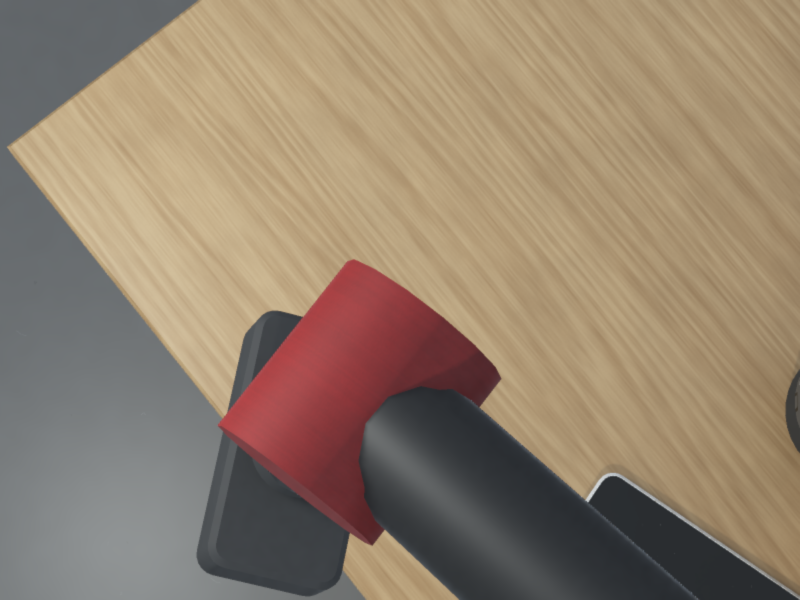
Depth-wise, of pixel 103,404 and pixel 613,494, the nearer is pixel 613,494.
Depth-wise, of pixel 637,424 and pixel 4,303, the nearer is pixel 637,424.
Depth-wise, of pixel 315,532 and pixel 292,298, the nearer is pixel 315,532.
The estimated depth of pixel 757,570 from the camera is 1.50 metres.
The actual distance between pixel 292,298 and pixel 103,404 is close to 0.66 metres.
